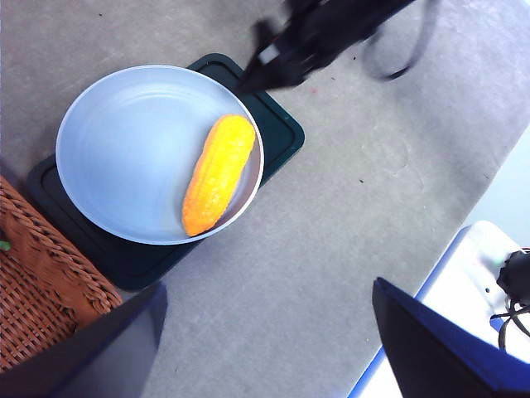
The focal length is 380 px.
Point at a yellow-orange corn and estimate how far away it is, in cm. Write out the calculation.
Location: (218, 172)
Opposite edges: (191, 236), (240, 116)
Span in the image = √((240 - 191)² + (236 - 116)²) = 130 px
Physical span ≈ 13.3 cm
Depth = focal length × physical span / span in the image = 380 × 13.3 / 130 = 38.9 cm
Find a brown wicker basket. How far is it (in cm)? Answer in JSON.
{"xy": [34, 290], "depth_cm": 33.1}
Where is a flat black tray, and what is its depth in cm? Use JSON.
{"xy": [281, 123], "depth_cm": 45.9}
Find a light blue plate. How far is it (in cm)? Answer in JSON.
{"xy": [132, 148], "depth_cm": 40.0}
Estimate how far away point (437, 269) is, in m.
0.443
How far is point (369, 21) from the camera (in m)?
0.313
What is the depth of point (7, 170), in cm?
36.7
